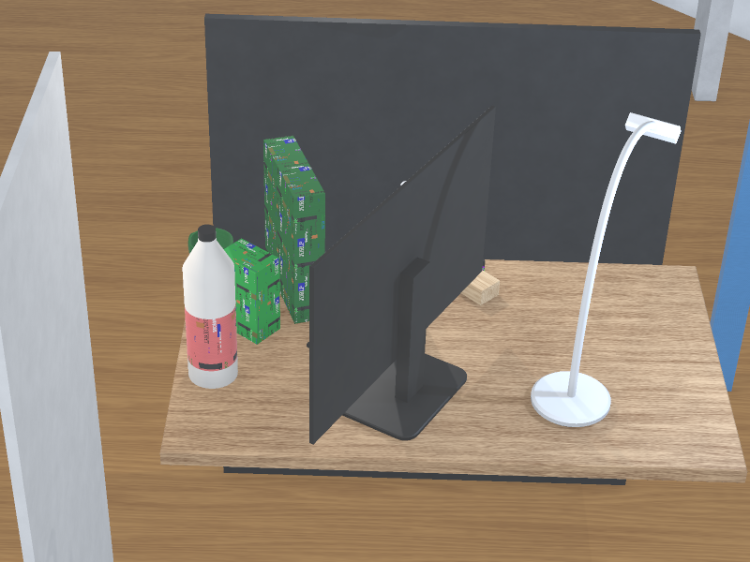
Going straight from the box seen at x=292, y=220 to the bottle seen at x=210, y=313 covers 0.24 metres.
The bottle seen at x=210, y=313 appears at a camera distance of 2.66 metres.
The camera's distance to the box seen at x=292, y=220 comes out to 2.78 metres.
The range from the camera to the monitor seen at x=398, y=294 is 2.60 metres.
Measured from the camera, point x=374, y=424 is 2.68 metres away.
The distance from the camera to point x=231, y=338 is 2.71 metres.
